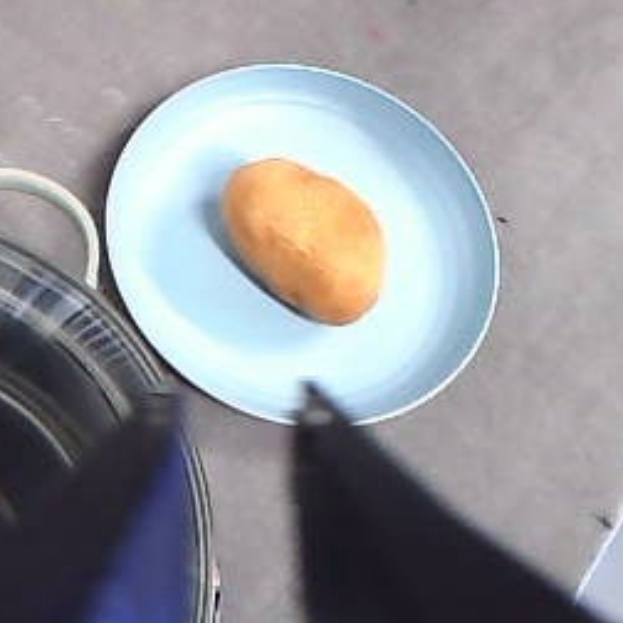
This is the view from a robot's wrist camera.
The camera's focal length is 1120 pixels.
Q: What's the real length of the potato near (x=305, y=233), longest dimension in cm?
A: About 9.2 cm
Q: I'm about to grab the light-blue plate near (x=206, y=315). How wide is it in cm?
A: About 19.7 cm
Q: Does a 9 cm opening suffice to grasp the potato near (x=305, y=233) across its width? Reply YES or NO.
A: YES
